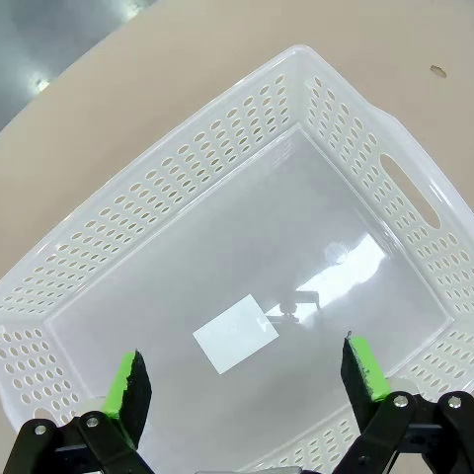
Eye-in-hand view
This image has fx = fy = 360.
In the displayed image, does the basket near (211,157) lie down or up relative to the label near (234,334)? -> up
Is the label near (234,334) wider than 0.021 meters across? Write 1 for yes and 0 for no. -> 1
